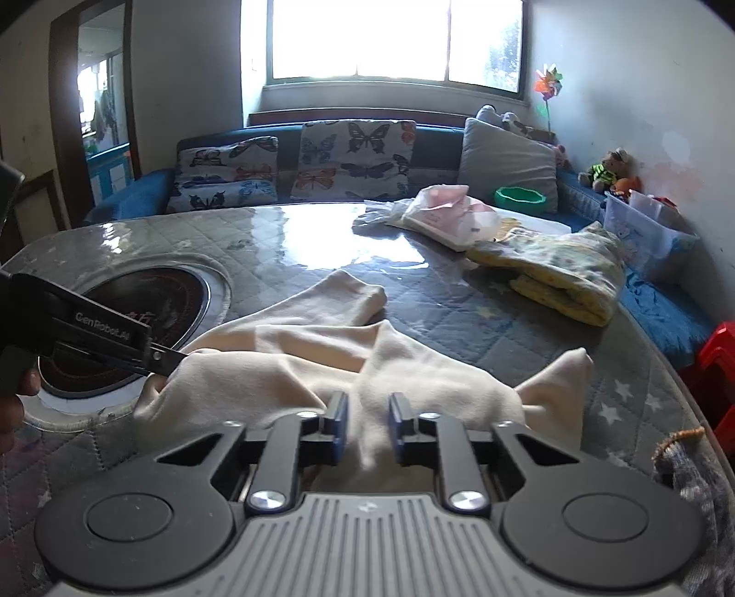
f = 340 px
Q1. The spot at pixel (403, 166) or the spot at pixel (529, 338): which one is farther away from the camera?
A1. spot at pixel (403, 166)

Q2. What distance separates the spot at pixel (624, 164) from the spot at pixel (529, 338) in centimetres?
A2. 177.6

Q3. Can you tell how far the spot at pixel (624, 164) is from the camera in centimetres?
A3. 129.7

